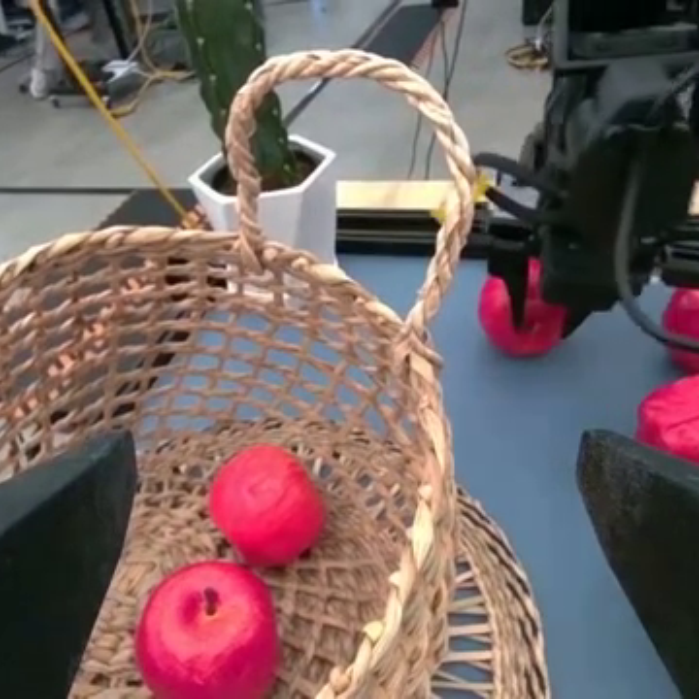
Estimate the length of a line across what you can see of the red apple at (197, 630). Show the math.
Physical size ≈ 7.3 cm
Endpoints: (136, 630), (276, 630)
Size in the image = 276 - 136 = 140 px
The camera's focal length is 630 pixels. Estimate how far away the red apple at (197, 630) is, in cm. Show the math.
Distance = focal length × physical size / size in the image = 630 × 7.3 / 140 = 32.9 cm
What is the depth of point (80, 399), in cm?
42.8
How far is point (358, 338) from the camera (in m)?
0.352
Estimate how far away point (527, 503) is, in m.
0.437
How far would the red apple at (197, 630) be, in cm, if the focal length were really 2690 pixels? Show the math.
Distance = focal length × physical size / size in the image = 2690 × 7.3 / 140 = 140.3 cm
